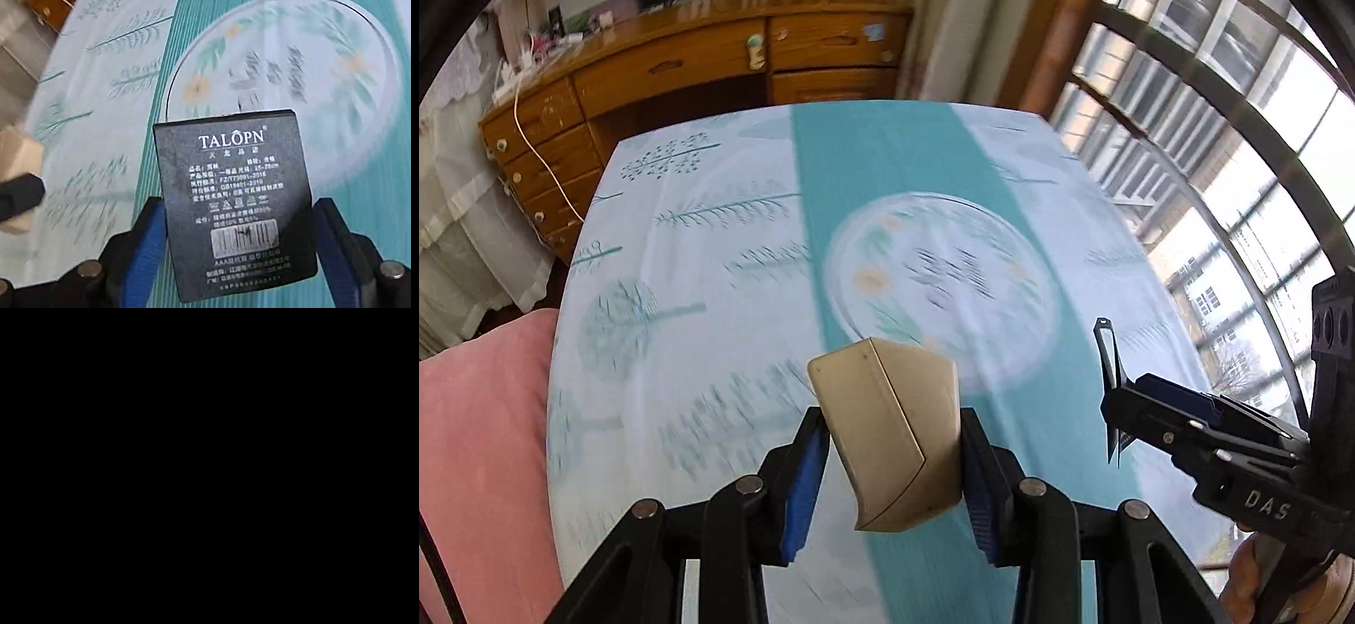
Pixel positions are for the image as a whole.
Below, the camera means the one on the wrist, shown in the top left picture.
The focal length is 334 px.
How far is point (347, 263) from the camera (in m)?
0.073
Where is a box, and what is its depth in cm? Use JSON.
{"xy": [16, 157], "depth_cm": 14.4}
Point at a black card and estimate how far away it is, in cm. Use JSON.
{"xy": [236, 206], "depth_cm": 10.9}
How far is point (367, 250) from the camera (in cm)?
7.8
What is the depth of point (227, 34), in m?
0.310
